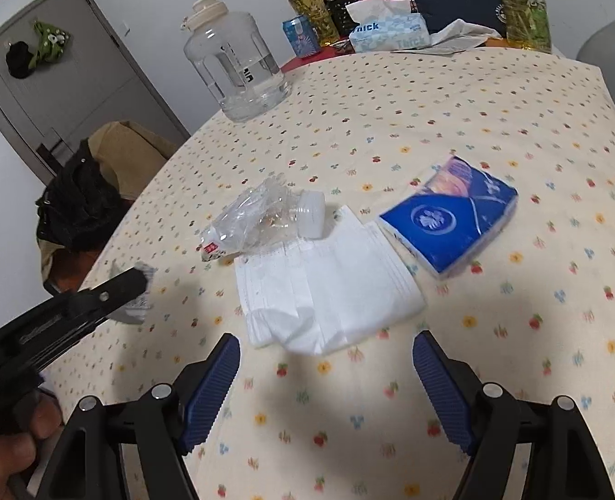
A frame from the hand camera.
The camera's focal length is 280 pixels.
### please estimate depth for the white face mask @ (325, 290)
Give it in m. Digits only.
0.162

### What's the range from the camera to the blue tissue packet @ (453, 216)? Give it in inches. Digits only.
5.4

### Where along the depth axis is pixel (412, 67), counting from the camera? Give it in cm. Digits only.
32.0

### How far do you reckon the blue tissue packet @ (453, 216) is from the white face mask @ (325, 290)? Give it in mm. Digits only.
83

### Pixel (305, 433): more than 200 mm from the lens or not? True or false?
False

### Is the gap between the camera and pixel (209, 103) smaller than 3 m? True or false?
True

